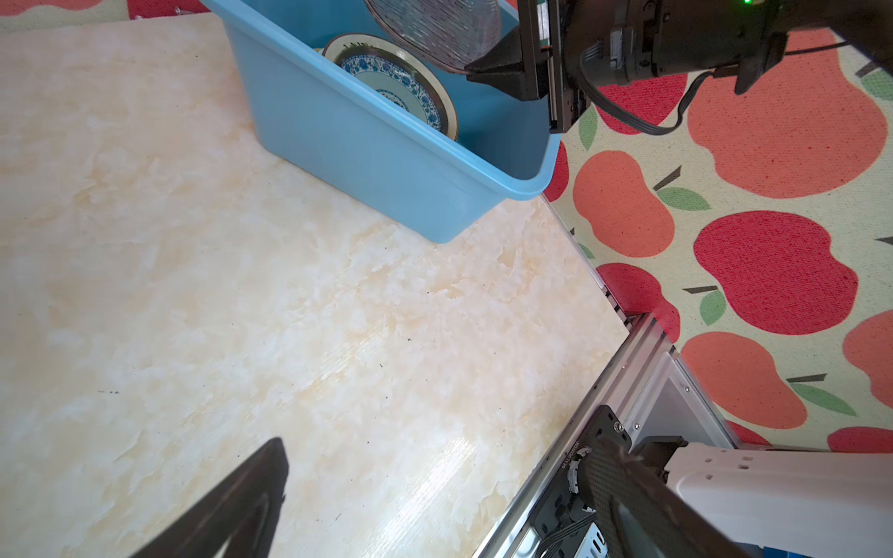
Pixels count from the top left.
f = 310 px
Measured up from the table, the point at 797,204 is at 241 mm.
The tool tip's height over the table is 281 mm.
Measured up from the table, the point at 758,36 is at 336 mm.
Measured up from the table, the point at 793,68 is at 297 mm.
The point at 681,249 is 107 mm above the table.
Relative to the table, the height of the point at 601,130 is 108 mm.
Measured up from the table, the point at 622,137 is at 127 mm.
